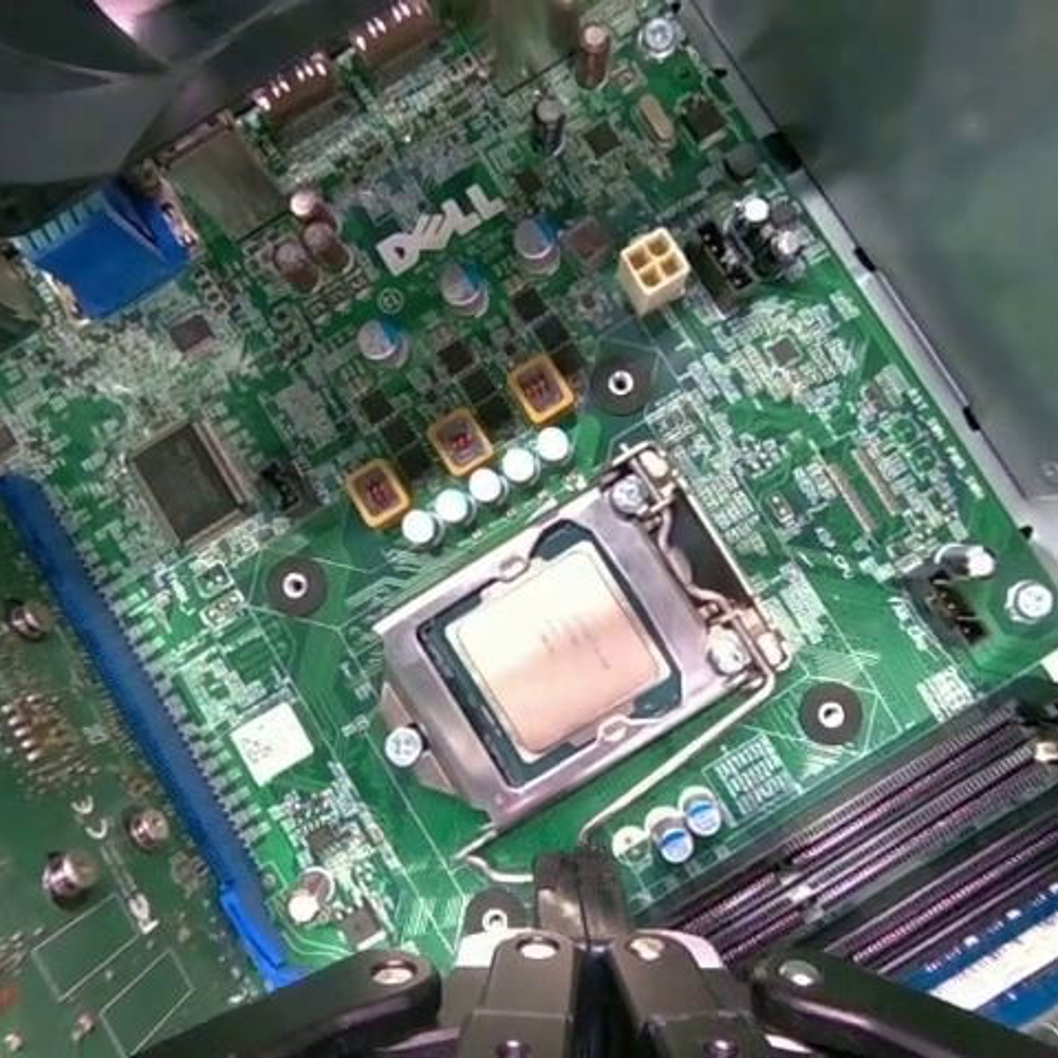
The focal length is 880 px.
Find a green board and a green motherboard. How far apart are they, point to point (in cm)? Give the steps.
Green board: pixel (757, 424), depth: about 16.8 cm
Green motherboard: pixel (825, 472), depth: about 16.7 cm
Gap across the image: about 1.6 cm
Depth gap = 16.8 - 16.7 = 0.1 cm
Straight-line distance = sqrt(gap across the image^2 + depth gap^2) = sqrt(1.6^2 + 0.1^2) = 1.6 cm
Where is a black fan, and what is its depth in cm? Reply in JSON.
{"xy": [3, 104], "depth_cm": 10.9}
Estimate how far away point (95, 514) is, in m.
0.173
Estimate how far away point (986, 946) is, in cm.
14.6
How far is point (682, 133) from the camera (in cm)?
17.3
